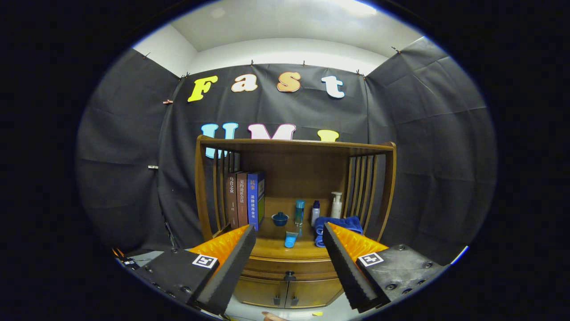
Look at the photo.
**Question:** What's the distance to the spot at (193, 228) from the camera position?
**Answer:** 1041mm.

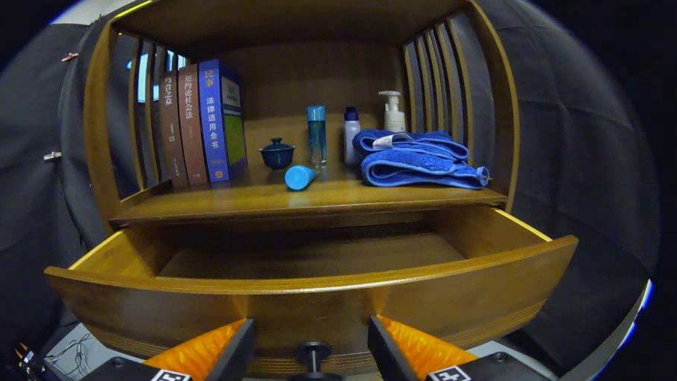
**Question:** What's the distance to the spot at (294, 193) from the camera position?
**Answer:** 314mm.

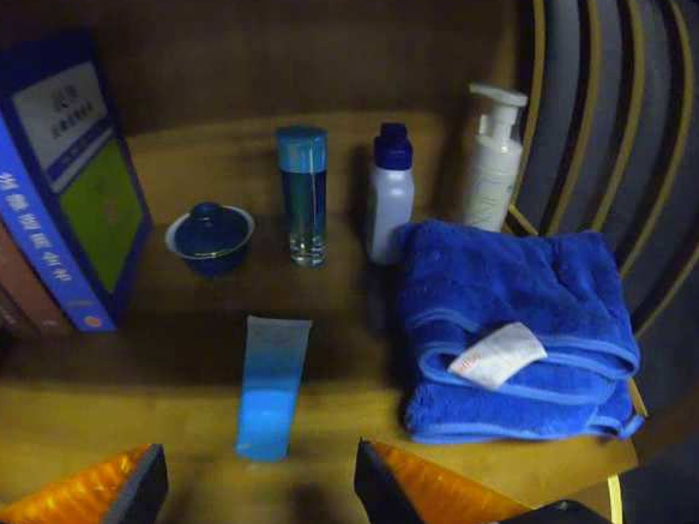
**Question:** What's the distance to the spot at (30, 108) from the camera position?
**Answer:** 176mm.

